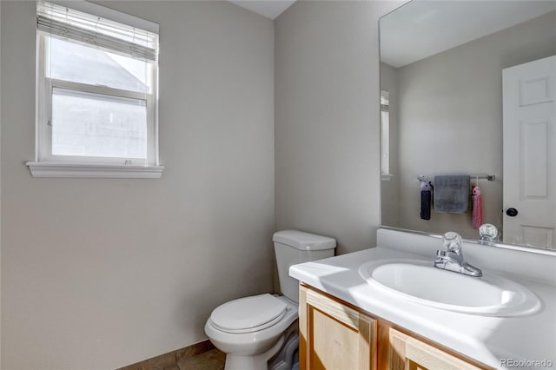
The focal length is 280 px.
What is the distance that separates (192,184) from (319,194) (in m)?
0.85

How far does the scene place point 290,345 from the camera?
1.62 metres

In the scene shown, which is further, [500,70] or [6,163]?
[6,163]

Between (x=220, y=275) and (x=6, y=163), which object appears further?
(x=220, y=275)

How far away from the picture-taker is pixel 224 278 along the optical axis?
198cm

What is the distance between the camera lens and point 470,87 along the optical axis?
1.12 m

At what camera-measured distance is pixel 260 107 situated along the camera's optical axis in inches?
85.5

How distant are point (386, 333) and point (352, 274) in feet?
0.83

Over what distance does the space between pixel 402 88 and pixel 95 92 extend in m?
1.67

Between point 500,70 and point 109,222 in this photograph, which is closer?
point 500,70

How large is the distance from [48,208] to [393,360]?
1.70 m

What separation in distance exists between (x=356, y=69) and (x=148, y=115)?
129 centimetres

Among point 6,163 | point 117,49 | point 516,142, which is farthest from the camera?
point 117,49

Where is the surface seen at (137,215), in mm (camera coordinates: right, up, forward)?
(-849, -187, 1675)

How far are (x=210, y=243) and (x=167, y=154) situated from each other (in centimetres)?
67

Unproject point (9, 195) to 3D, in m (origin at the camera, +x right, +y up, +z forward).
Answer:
(-1.32, -0.05, 1.35)

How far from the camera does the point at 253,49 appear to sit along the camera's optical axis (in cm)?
213

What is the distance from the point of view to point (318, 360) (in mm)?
1001

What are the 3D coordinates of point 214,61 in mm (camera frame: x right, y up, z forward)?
(-449, 870, 1945)

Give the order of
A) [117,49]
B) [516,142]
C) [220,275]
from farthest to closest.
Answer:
[220,275] → [117,49] → [516,142]

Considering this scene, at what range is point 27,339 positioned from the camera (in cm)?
140

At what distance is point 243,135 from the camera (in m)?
2.08

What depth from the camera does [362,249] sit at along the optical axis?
5.02 feet
